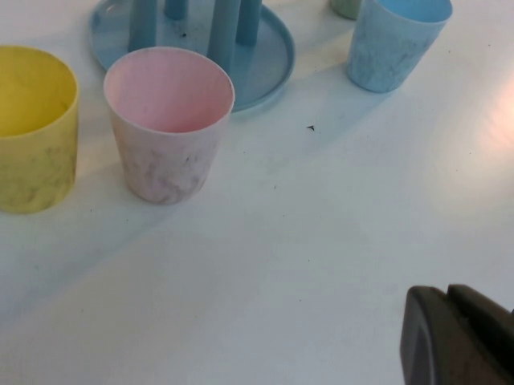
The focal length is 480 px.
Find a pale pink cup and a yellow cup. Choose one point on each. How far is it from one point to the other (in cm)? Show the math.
Pale pink cup: at (170, 96), depth ≈ 34.1 cm
Yellow cup: at (38, 84), depth ≈ 31.4 cm
Offset in the image plane ≈ 8.0 cm
Depth offset = 34.1 − 31.4 = 2.7 cm
Distance = √(offset in the image plane² + depth offset²) = √(8.0² + 2.7²) = 8.4 cm
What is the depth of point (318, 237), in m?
0.361
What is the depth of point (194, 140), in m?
0.286
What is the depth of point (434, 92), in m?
0.491
